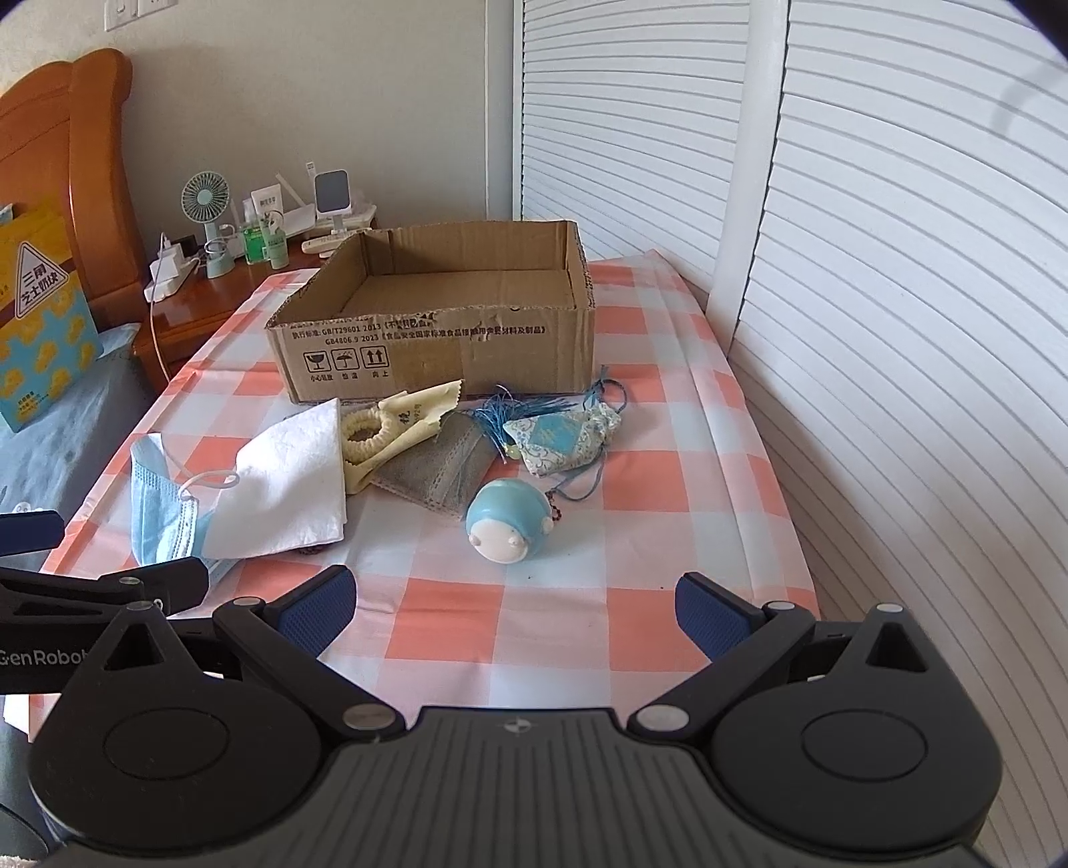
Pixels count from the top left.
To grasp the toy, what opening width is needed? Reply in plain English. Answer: roughly 4.5 cm
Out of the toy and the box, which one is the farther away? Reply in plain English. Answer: the box
